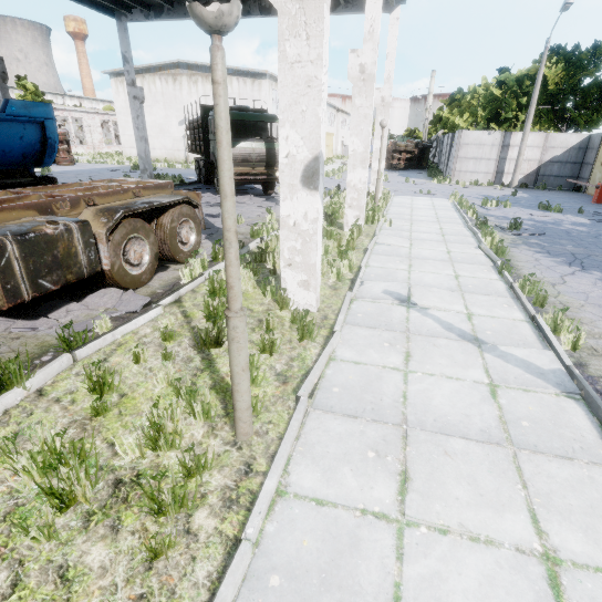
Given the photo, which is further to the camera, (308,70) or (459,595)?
(308,70)

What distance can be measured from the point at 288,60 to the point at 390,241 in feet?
20.4

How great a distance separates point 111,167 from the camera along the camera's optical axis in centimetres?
3061

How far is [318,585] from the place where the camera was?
2.28 m

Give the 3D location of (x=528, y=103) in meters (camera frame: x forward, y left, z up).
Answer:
(24.04, -16.17, 14.01)

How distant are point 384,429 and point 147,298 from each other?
4.48 meters

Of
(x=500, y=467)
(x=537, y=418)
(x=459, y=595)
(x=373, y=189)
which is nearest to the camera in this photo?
(x=459, y=595)

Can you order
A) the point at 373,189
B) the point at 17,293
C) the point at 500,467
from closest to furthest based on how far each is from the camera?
the point at 500,467 → the point at 17,293 → the point at 373,189

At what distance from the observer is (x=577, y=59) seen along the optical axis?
2206 centimetres

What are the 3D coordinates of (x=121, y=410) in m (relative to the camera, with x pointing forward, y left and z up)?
(3.78, 1.84, -1.12)

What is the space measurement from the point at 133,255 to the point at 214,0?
15.6 m

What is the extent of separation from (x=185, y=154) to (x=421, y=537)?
40106 millimetres

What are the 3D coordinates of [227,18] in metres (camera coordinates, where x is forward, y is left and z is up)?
(2.05, 0.42, 1.63)

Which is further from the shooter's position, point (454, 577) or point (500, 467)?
point (500, 467)

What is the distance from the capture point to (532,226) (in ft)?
41.4

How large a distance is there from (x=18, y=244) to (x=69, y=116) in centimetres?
4998

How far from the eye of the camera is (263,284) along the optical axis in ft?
20.6

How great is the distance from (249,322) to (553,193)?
2574 centimetres

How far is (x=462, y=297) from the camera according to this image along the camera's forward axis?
6.53 metres

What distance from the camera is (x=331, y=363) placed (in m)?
4.54

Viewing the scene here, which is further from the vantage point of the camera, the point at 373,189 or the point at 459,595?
the point at 373,189

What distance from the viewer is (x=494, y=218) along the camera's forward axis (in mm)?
13845

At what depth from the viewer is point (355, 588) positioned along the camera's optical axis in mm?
2261
